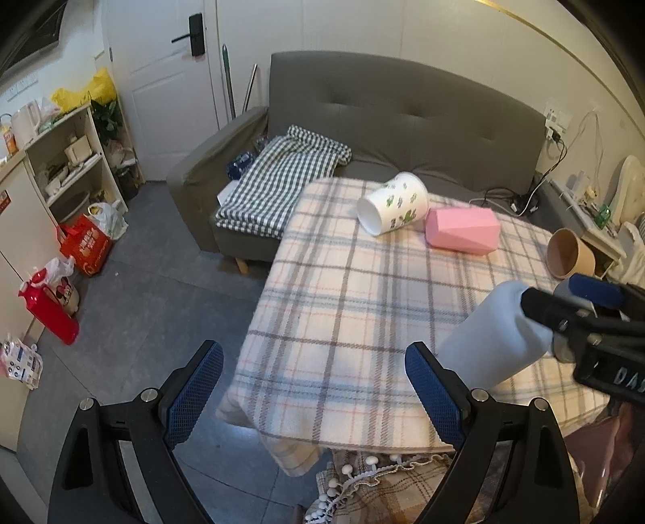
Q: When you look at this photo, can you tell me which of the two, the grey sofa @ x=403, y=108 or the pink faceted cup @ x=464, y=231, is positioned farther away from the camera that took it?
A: grey sofa
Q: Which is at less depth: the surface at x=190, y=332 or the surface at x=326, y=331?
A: surface at x=326, y=331
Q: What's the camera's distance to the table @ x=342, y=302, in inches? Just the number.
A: 10.0
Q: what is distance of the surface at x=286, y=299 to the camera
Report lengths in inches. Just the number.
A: 10.0
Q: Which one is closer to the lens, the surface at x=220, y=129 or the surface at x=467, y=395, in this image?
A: surface at x=467, y=395
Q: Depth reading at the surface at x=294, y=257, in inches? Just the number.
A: 11.5
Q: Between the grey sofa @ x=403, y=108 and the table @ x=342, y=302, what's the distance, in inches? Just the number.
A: 33.6
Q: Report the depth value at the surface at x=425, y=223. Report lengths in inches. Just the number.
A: 12.3
